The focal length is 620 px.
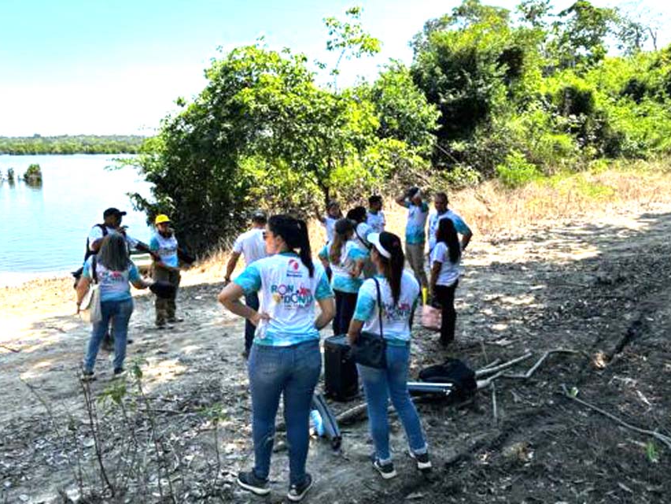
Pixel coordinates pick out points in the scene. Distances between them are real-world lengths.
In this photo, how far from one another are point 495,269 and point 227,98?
19.2 ft

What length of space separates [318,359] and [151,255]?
5.37m

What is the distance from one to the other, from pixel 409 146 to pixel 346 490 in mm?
16602

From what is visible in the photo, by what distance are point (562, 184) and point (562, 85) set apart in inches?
380

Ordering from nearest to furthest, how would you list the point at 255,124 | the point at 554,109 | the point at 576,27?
the point at 255,124, the point at 554,109, the point at 576,27

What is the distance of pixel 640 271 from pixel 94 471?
8.36m

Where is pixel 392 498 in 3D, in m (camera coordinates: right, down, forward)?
(0.36, 1.58, 3.97)

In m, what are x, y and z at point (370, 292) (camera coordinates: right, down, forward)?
(0.23, 0.26, 4.00)

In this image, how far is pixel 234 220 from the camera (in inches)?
758

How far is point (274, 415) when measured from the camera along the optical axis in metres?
3.82

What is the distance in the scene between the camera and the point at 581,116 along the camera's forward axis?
88.2 feet

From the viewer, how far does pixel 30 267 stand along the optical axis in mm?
23461

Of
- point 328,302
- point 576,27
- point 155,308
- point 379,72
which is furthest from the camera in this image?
point 576,27

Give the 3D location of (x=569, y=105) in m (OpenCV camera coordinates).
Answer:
(10.31, -6.45, 27.24)

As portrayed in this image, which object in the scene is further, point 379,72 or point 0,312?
point 379,72

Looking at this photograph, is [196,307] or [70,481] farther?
[196,307]

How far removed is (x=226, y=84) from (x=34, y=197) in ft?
154

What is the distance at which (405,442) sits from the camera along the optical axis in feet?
15.5

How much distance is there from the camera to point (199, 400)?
5714 mm

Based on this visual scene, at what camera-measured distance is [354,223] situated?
602 centimetres

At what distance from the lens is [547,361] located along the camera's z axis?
612cm

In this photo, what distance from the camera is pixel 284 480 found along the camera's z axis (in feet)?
13.9

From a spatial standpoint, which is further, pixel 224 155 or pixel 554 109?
pixel 554 109
